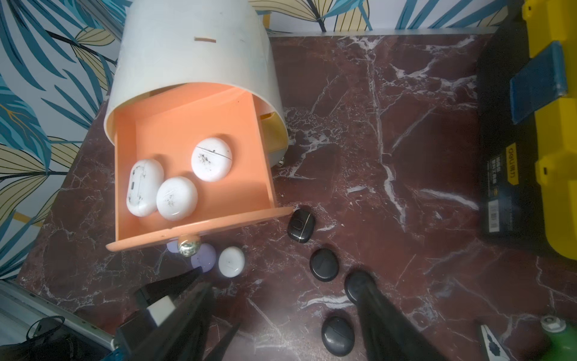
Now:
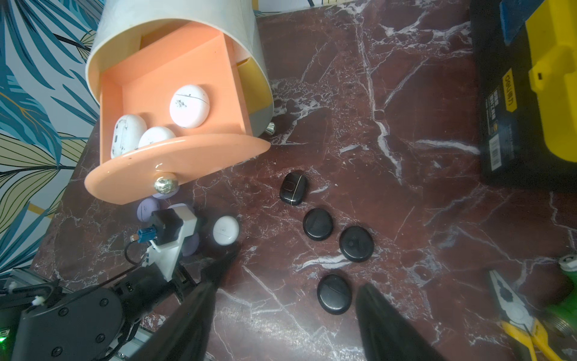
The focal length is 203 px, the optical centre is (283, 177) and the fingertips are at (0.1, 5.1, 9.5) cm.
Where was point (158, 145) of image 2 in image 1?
[190, 224]
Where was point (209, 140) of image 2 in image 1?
[242, 219]
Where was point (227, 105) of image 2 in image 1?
[252, 162]
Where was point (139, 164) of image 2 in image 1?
[170, 238]
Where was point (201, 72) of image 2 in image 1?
[225, 122]
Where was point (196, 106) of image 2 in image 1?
[221, 163]
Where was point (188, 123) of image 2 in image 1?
[211, 177]
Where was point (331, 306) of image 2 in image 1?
[334, 347]
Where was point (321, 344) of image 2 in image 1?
out of view
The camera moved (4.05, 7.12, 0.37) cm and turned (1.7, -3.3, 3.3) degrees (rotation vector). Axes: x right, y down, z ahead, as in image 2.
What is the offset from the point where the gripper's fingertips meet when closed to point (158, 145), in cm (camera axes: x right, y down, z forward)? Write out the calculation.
In image 1: (190, 224)
Lens distortion: small
With the camera's turn undone = (190, 224) rotated by (-1.7, 3.3, -3.3) degrees = (206, 234)
Disparity in y = 234 − 145 = 89 px
Pixels from centre = 234 − 177 = 57 px
Depth = (focal length × move down − pixels from centre × move ahead) / disparity = (203 × 7.12 − 57 × 0.37) / 89 = (1445.36 − 21.09) / 89 = 1424.27 / 89 = 16.0 cm
Right of the camera = (x − centre x) × depth / focal length = (158 − 283) × 16.0 / 203 = -9.9 cm
Down from the camera = (y − centre y) × depth / focal length = (145 − 177) × 16.0 / 203 = -2.5 cm
From the fingertips = (right, down, depth) − fingertips = (-9.9, -2.5, 16.0) − (0.1, 5.1, 9.5) = (-10.0, -7.6, 6.5) cm
Between the fingers? no
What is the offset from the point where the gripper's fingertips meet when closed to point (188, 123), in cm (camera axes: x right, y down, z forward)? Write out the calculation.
In image 1: (211, 177)
Lens distortion: small
With the camera's turn undone = (211, 177) rotated by (-1.7, 3.3, -3.3) degrees = (224, 187)
Disparity in y = 187 − 123 = 64 px
Pixels from centre = 187 − 177 = 10 px
Depth = (focal length × move down − pixels from centre × move ahead) / disparity = (203 × 7.12 − 10 × 0.37) / 64 = (1445.36 − 3.7) / 64 = 1441.66 / 64 = 22.5 cm
Right of the camera ≈ -10.4 cm
Down from the camera ≈ -5.6 cm
From the fingertips = (right, down, depth) − fingertips = (-10.4, -5.6, 22.5) − (0.1, 5.1, 9.5) = (-10.5, -10.7, 13.0) cm
Between the fingers? no
